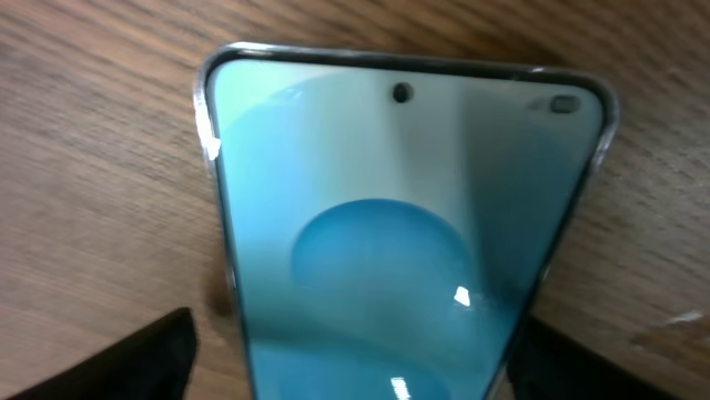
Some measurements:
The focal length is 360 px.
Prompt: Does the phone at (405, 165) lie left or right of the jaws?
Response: Right.

